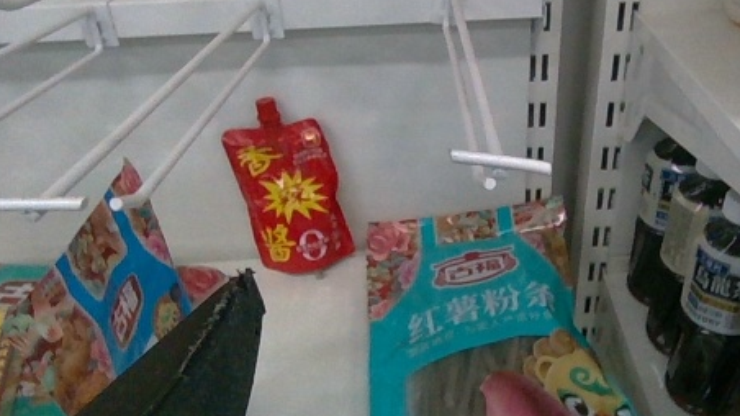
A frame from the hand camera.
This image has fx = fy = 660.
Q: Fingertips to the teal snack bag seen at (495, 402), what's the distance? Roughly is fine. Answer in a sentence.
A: The gap from the gripper tips to the teal snack bag seen at (495, 402) is around 38 centimeters.
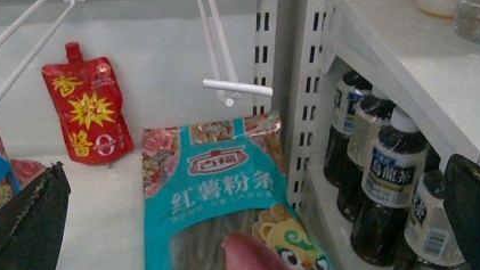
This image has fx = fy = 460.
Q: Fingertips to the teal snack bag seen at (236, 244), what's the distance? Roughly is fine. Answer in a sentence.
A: The gap from the gripper tips to the teal snack bag seen at (236, 244) is around 39 centimeters.
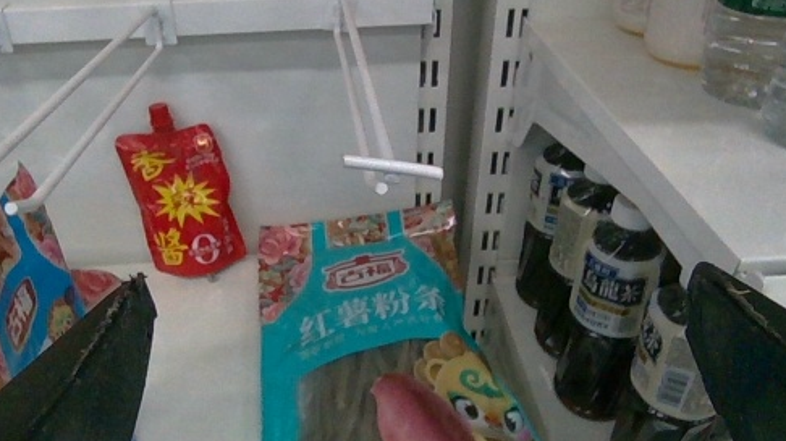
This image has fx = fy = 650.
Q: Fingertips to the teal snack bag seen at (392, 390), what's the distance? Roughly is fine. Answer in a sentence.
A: The gap from the gripper tips to the teal snack bag seen at (392, 390) is around 39 centimeters.
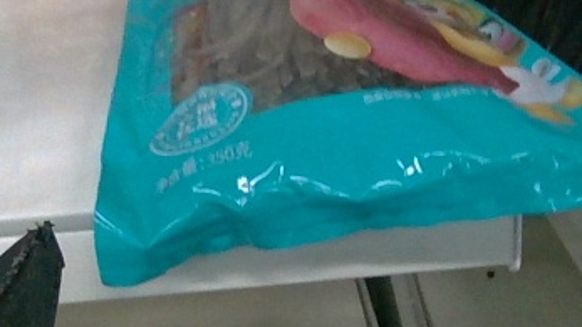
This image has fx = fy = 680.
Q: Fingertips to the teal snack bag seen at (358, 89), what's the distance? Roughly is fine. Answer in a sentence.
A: The gap from the gripper tips to the teal snack bag seen at (358, 89) is around 16 centimeters.
